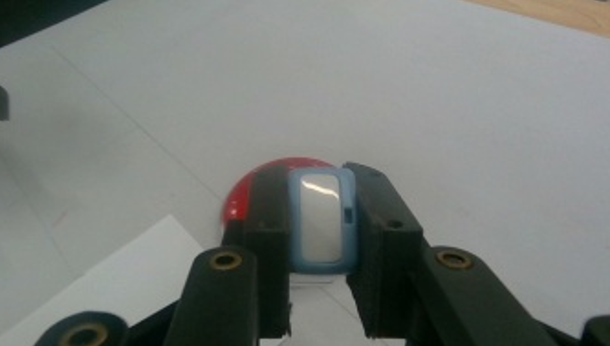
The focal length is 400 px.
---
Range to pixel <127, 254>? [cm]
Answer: 22.5 cm
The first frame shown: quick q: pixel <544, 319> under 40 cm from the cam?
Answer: Yes
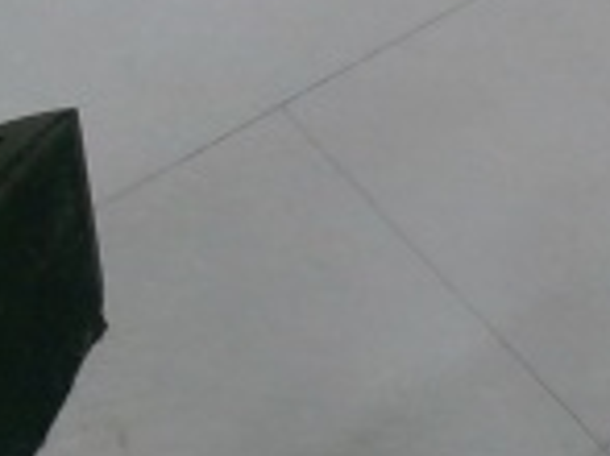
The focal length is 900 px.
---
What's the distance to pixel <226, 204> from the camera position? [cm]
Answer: 17.4 cm
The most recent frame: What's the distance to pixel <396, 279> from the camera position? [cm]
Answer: 16.3 cm
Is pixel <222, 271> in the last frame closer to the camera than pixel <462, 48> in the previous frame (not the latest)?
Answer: Yes
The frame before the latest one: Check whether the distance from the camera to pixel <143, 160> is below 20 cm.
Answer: No
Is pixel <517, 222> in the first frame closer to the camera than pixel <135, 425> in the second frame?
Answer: No
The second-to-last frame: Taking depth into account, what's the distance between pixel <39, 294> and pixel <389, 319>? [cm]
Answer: 21.6 cm
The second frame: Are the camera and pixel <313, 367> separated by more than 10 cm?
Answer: Yes
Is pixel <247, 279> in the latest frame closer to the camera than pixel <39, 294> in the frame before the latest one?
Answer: Yes
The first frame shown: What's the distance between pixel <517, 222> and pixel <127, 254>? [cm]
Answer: 21.6 cm
